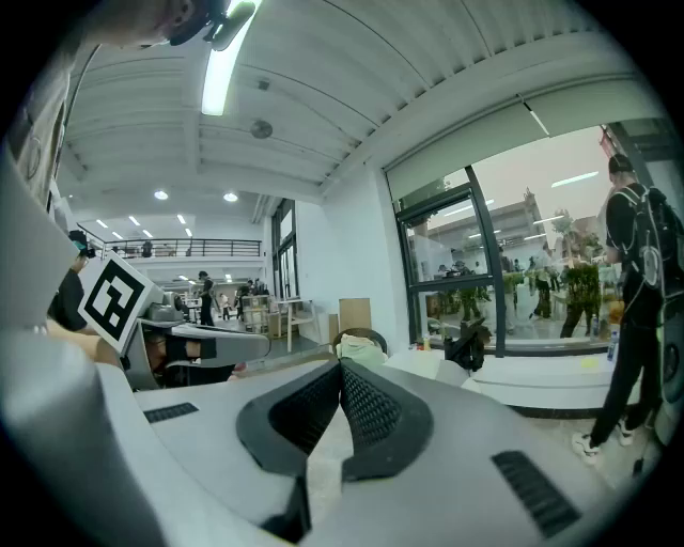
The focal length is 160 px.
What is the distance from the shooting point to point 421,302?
1756 mm

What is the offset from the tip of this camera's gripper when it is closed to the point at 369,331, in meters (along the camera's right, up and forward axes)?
(0.306, -0.551, 1.632)

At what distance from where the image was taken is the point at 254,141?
55.57 inches

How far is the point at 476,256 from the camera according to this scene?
1.21m

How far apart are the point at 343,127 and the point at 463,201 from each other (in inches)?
60.62

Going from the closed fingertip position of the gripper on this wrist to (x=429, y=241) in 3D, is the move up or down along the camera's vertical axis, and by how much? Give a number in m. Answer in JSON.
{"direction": "up", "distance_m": 0.438}

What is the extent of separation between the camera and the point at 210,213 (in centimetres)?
532.8

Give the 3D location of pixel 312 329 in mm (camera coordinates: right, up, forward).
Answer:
(-510, -887, 2657)

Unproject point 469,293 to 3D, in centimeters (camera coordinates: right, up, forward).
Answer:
(122.3, -14.9, 131.0)

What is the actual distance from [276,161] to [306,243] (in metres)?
1.68

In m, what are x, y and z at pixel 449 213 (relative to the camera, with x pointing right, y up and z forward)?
(1.068, 0.647, 1.374)

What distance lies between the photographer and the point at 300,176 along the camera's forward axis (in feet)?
7.32

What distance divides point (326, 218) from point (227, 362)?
8.884 feet

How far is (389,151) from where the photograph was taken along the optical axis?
158.1 cm

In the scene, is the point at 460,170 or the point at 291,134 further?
the point at 291,134

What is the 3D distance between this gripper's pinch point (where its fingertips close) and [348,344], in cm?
152.0

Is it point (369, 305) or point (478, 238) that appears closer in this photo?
point (478, 238)

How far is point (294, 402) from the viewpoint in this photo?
0.215ft

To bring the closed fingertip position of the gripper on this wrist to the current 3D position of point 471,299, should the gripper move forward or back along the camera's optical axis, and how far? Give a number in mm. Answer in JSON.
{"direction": "forward", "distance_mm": 1192}

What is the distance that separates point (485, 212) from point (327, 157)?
6.623 ft

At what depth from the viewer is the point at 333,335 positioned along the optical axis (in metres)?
2.39

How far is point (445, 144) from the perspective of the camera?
3.934 feet

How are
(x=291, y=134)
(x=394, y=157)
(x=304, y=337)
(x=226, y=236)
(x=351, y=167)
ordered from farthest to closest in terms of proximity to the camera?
(x=226, y=236) > (x=304, y=337) > (x=351, y=167) > (x=394, y=157) > (x=291, y=134)

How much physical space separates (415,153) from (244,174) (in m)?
2.20

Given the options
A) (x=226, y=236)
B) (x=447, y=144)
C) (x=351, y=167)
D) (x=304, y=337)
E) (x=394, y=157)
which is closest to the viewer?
(x=447, y=144)

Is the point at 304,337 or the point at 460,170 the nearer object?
the point at 460,170

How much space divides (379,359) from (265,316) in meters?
2.86
